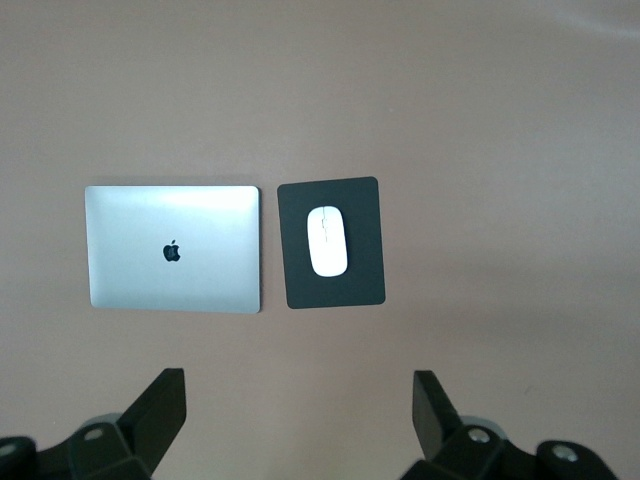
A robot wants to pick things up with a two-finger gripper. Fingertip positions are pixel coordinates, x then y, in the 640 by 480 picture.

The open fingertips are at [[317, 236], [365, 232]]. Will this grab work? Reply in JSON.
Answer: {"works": false, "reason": "finger_hits_object"}

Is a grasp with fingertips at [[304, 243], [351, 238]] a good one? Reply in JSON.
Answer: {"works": true}

